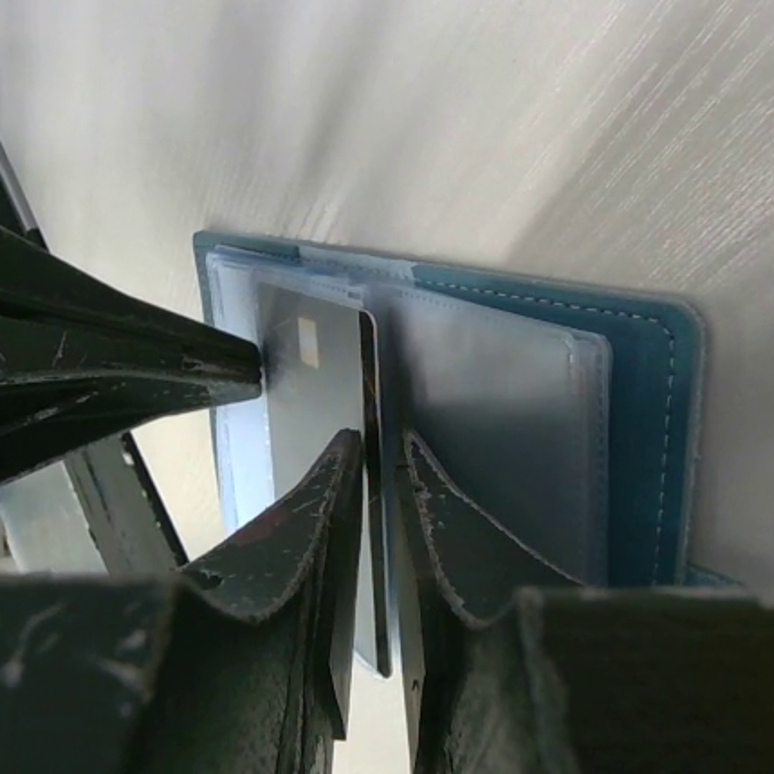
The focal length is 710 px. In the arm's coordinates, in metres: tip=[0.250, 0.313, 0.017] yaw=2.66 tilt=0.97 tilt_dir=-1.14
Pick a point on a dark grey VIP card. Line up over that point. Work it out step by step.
Dark grey VIP card: at (318, 345)
Going straight down, the gripper lands at: (384, 440)
Offset right in the image ≈ -0.024 m
Offset up in the image ≈ 0.015 m
Image right, in the arm's axes = (cos(yaw), sin(yaw)) = (cos(2.66), sin(2.66)) = (-0.886, 0.463)
Image up, in the arm's axes = (-sin(yaw), cos(yaw)) = (-0.463, -0.886)
Move = offset right * image right + offset up * image up = -0.024 * (-0.886, 0.463) + 0.015 * (-0.463, -0.886) = (0.014, -0.024) m
Target = tip + move = (0.250, 0.313) + (0.014, -0.024) = (0.264, 0.289) m
Distance to move = sqrt(0.014^2 + (-0.024)^2) = 0.028 m
Lined up before moving (within 0.02 m)? 0.028 >= 0.02, so no
